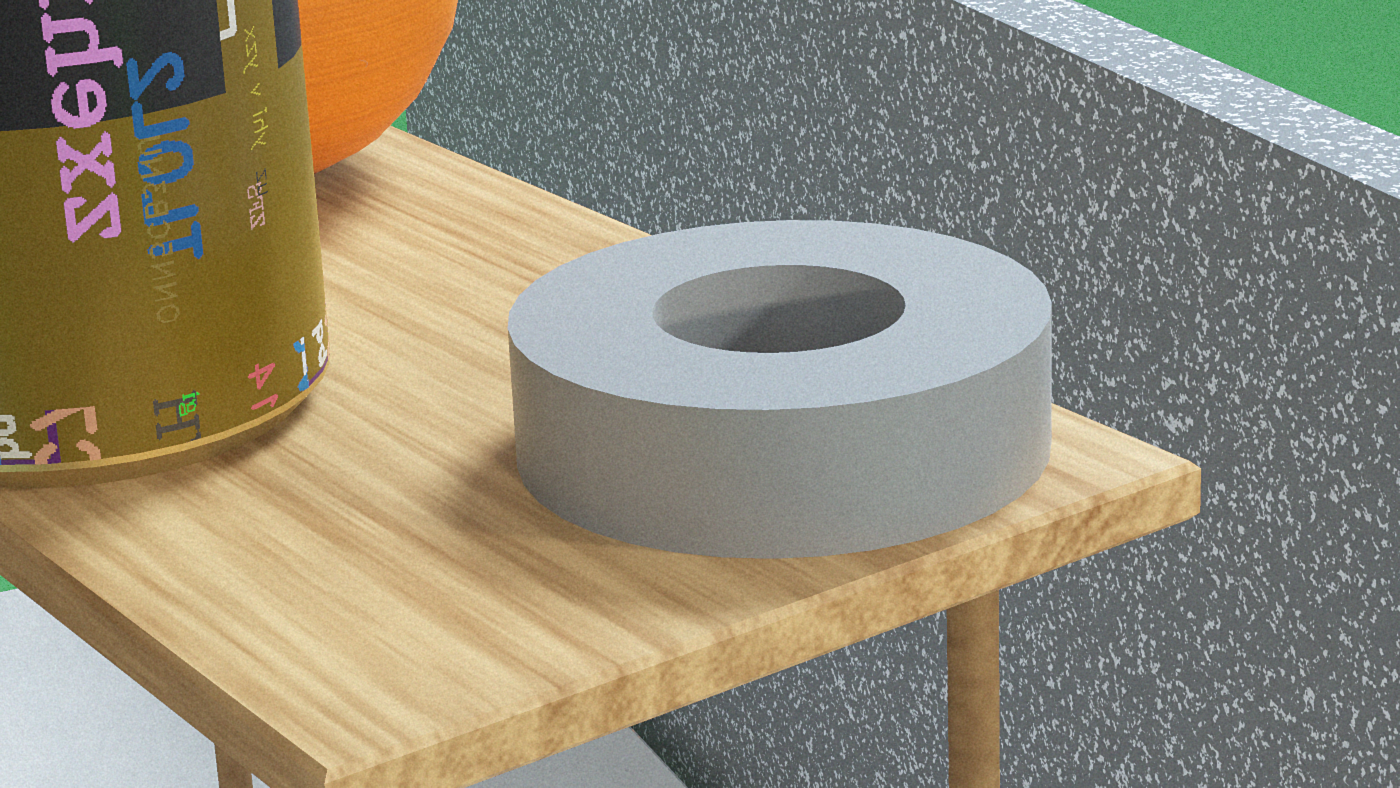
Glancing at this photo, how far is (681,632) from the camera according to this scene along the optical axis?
1.138 feet

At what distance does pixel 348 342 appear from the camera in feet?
1.436

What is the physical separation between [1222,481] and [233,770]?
0.213 m

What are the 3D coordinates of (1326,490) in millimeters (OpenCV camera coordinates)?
(108, 17, 531)

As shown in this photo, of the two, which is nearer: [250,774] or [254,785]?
[250,774]

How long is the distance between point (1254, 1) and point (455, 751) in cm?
417.9

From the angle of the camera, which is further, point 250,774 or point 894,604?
point 250,774

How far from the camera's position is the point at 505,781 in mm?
834

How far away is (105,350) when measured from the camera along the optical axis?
0.383 meters

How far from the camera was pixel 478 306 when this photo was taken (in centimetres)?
44.9

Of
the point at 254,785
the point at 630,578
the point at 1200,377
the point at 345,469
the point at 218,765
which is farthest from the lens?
the point at 254,785

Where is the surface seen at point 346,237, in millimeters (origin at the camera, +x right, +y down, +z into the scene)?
(-55, -24, 481)

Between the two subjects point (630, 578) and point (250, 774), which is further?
point (250, 774)

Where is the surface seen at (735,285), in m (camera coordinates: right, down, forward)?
(0.005, -0.014, 0.404)

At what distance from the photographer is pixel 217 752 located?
0.634 m

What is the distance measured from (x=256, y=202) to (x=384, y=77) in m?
0.094

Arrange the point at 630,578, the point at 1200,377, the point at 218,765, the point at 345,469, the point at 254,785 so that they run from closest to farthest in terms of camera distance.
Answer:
the point at 630,578 < the point at 345,469 < the point at 1200,377 < the point at 218,765 < the point at 254,785

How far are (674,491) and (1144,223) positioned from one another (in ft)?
0.748

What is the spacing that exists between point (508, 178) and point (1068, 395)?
15.2 centimetres

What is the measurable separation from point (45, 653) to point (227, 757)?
302 millimetres

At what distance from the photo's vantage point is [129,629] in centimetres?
35.5

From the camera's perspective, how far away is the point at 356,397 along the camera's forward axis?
41.8 centimetres

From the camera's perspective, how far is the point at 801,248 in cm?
40.9
